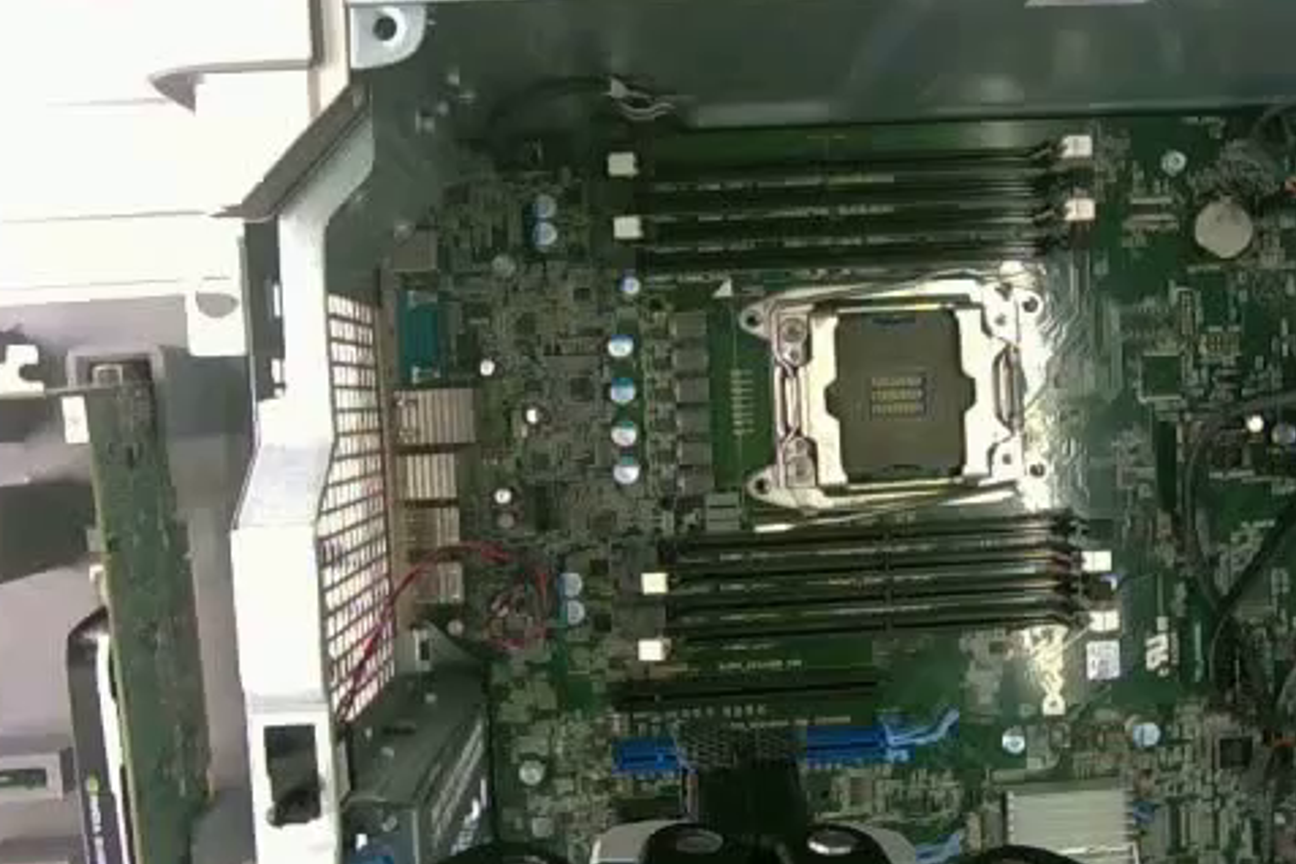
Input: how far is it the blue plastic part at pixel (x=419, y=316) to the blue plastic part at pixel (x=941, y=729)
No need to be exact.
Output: ~9 inches.
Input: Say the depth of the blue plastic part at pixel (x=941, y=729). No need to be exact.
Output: ~14 inches.
